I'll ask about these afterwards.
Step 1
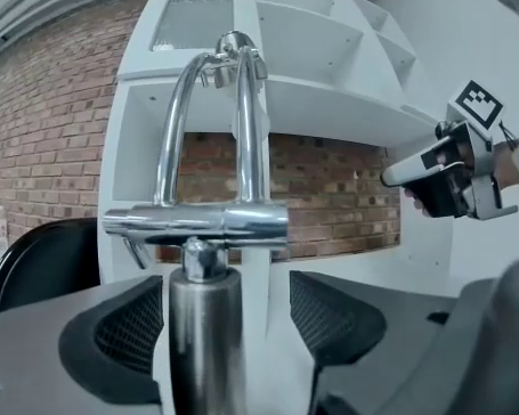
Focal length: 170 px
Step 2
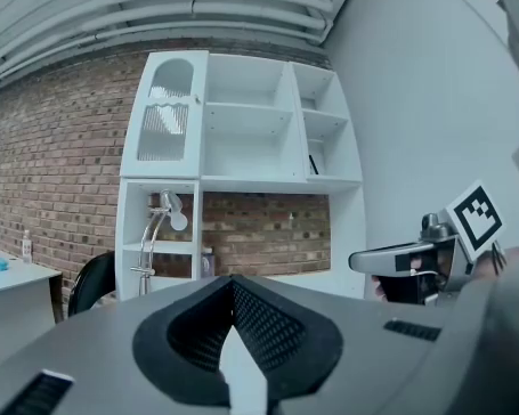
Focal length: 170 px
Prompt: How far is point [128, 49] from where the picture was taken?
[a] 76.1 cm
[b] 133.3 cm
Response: [a] 76.1 cm

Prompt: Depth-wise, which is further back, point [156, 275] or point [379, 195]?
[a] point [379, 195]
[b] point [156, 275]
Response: [a] point [379, 195]

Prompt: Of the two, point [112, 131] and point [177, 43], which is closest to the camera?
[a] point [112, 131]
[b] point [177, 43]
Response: [a] point [112, 131]

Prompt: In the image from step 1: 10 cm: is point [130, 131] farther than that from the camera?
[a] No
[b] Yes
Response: [b] Yes

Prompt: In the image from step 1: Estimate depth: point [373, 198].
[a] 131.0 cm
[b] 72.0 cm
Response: [b] 72.0 cm

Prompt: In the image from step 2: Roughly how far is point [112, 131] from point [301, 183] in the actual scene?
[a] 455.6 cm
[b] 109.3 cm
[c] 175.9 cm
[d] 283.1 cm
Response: [b] 109.3 cm

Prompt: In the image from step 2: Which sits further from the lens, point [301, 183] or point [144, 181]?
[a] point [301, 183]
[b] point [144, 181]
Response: [a] point [301, 183]

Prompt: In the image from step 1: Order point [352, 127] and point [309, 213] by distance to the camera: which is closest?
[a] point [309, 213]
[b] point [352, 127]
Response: [b] point [352, 127]

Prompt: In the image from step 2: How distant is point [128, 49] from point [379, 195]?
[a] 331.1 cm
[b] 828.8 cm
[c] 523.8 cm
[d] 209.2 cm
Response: [d] 209.2 cm

